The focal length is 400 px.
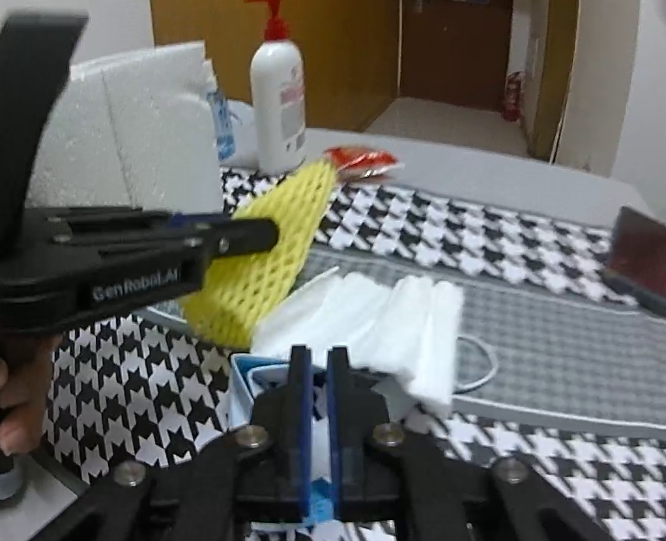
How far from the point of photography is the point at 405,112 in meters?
3.278

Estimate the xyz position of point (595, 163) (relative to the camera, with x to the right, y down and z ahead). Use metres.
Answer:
(0.986, -0.386, 1.222)

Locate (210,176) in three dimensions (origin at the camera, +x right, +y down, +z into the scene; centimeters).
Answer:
(-10.7, -8.2, 33.2)

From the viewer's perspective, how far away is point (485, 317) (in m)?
0.258

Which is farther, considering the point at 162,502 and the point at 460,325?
the point at 460,325

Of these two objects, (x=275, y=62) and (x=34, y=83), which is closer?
(x=34, y=83)

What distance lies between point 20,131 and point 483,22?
3.916 metres

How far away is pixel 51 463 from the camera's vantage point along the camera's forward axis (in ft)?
0.529

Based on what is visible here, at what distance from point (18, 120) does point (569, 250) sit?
1.276 ft

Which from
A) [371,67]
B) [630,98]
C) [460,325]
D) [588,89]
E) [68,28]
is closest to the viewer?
[68,28]

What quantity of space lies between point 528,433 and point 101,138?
31.2cm

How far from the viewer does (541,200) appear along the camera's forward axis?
39.3cm

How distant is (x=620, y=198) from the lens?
40.6cm

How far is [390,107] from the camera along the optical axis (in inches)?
133.86

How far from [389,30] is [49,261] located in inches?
140.54

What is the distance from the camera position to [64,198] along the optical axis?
0.206 m

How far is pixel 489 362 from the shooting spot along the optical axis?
0.227 meters

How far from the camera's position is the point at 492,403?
0.203m

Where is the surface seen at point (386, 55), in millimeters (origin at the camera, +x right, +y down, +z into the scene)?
(473, -1818, 3027)

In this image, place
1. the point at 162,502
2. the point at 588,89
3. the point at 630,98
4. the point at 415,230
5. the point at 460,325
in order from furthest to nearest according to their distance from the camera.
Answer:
the point at 588,89, the point at 630,98, the point at 415,230, the point at 460,325, the point at 162,502

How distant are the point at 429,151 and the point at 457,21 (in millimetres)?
3470

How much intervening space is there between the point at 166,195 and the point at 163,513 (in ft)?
0.890

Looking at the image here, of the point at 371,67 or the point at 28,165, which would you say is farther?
the point at 371,67
